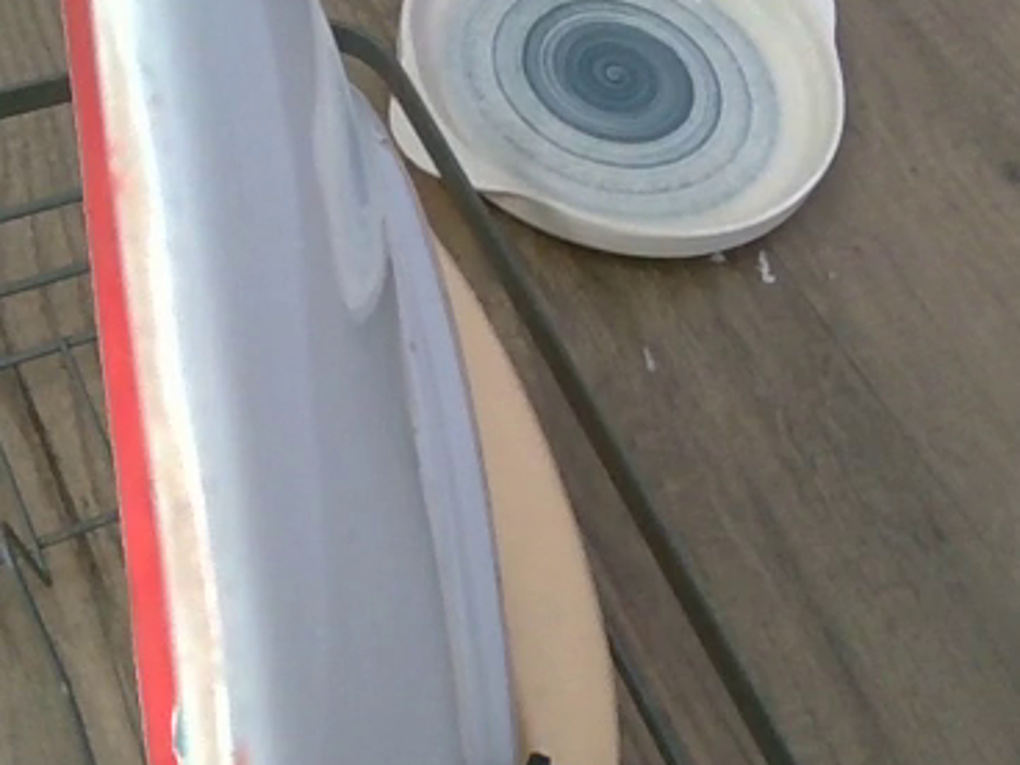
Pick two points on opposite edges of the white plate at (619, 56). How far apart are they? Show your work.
True size: about 18.5 cm
Edge pixels: (402, 6), (839, 141)
Apparent size = sqrt((839 - 402)^2 + (141 - 6)^2) = 457 px
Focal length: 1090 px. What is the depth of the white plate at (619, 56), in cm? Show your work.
Distance = focal length * true size / apparent size = 1090 * 18.5 / 457 = 44.1 cm
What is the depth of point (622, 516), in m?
0.376
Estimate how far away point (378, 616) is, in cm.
6.6
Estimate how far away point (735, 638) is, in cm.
36.4
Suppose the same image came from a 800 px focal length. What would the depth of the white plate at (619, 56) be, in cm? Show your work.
Distance = focal length * true size / apparent size = 800 * 18.5 / 457 = 32.4 cm
